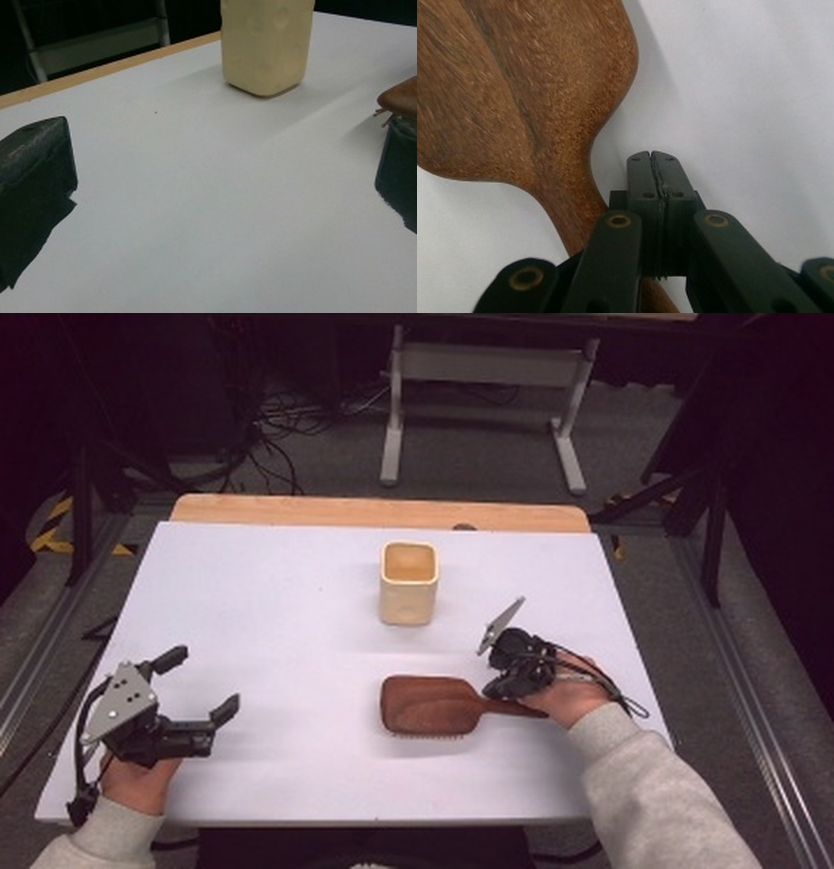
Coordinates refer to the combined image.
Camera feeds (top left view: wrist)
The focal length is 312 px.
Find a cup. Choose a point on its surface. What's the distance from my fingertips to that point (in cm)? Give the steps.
Where the fingertips would meet: pixel (218, 127), depth ≈ 10.8 cm
Cup: pixel (268, 36), depth ≈ 31.3 cm
Ahead = object depth - fingertip depth = 31.3 - 10.8 = 20.5 cm
Right of the fingertips ≈ 5.9 cm
Down from the fingertips ≈ -10.0 cm
Total distance = sqrt(ahead^2 + right^2 + down^2) = sqrt(20.5^2 + 5.9^2 + (-10.0)^2) = 23.6 cm
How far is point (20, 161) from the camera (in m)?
0.07
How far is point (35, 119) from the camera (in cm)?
35.1
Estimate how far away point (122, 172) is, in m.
0.27
